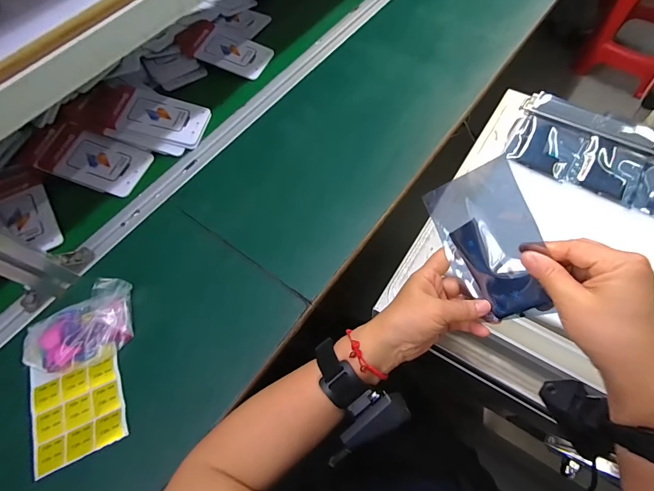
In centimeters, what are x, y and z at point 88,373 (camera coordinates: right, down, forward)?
(-28.7, 15.6, 43.5)

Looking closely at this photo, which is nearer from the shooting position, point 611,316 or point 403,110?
point 611,316

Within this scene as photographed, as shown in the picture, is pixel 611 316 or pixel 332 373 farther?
pixel 332 373

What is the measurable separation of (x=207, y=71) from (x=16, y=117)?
1.192 feet

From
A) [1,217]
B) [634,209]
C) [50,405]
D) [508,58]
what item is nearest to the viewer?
[50,405]

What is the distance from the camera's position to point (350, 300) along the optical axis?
0.521m

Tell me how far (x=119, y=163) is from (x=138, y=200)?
0.075 metres

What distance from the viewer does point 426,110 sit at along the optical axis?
0.602 meters

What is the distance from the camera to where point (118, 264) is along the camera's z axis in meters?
0.506

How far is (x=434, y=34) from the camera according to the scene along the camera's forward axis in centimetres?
68.8

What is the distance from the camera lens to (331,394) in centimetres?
33.0

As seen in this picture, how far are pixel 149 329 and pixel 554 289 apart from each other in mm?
463

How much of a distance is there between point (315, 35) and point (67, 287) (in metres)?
0.623

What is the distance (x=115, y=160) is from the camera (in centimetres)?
58.4

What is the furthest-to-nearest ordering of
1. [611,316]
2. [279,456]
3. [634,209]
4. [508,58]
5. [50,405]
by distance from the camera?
[508,58] > [634,209] > [50,405] > [279,456] > [611,316]

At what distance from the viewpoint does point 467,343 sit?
437 millimetres

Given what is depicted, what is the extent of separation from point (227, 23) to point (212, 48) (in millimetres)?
106

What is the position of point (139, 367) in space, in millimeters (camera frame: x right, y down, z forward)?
(-229, 152, 438)

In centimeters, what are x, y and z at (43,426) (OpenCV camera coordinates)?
(-32.1, 20.7, 40.9)

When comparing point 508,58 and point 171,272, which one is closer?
point 171,272

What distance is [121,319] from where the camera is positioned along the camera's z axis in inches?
17.82

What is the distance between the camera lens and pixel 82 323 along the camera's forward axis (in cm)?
45.5

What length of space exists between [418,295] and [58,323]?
0.448 metres
